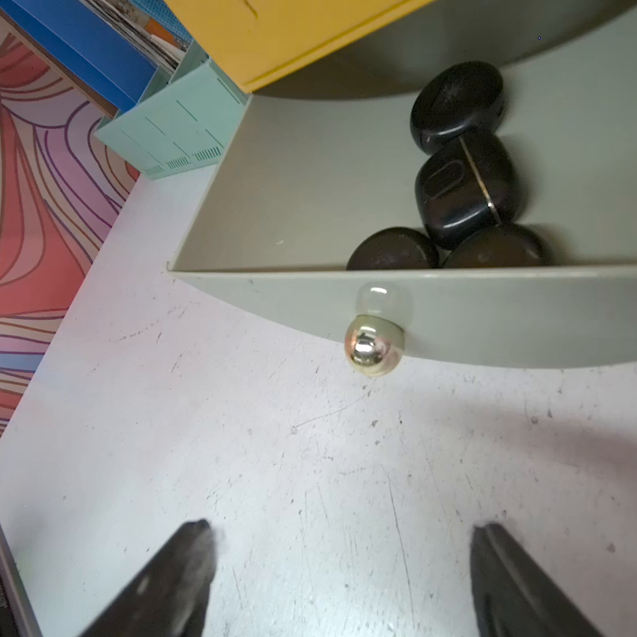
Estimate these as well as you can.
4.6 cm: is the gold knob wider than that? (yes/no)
No.
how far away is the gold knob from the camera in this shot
14 cm.
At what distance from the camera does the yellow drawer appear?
17 cm.
